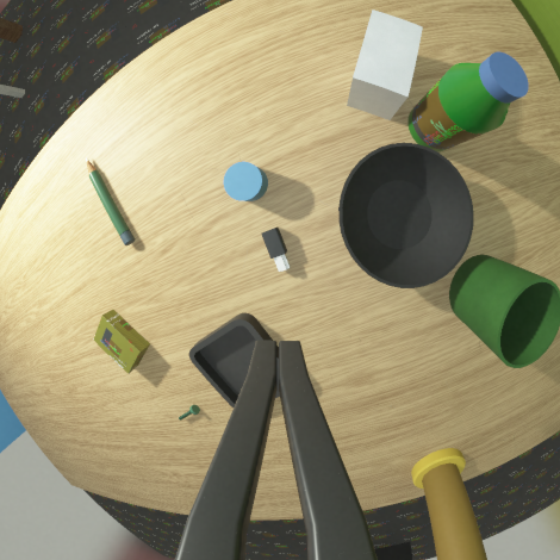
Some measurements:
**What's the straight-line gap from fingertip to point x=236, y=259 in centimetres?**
17.1

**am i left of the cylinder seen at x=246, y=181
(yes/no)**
No.

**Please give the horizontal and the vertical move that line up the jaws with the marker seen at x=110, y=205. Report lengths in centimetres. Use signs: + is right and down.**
-20.0, -4.6

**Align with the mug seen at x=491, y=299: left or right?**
right

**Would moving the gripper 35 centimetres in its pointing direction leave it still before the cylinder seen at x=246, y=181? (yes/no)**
No.

